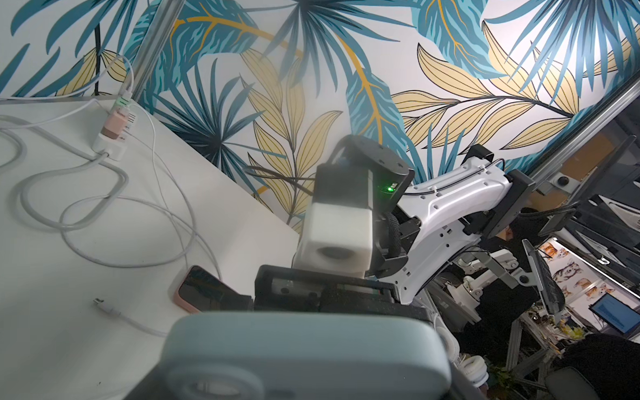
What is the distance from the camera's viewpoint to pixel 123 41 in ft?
1.996

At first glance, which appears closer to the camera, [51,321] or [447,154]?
[51,321]

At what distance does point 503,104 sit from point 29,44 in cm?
102.9

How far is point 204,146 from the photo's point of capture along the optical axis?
793mm

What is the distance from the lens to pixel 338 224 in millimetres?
131

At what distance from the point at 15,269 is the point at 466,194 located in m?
0.539

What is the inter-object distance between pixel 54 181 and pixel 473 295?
1.606 metres

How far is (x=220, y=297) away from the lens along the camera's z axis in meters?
0.432

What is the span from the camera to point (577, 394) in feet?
6.531

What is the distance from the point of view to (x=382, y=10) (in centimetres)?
66.7

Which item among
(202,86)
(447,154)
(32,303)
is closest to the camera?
(32,303)

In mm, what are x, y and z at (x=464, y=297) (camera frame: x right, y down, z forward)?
(709, 450, 1412)

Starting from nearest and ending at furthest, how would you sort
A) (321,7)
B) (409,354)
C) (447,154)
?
(409,354) < (321,7) < (447,154)

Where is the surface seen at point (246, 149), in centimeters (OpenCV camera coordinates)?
(-22.1, -14.1, 79.7)

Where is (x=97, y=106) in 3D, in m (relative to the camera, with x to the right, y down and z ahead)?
(-0.498, -0.196, 0.570)

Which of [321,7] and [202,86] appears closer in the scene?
[321,7]

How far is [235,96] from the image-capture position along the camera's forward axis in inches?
29.22

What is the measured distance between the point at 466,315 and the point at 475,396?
159.9 centimetres

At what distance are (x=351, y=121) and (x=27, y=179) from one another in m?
0.670

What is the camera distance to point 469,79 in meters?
0.725

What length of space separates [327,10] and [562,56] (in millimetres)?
591

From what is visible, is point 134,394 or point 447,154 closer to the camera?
point 134,394

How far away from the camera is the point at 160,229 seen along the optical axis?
1.510 ft
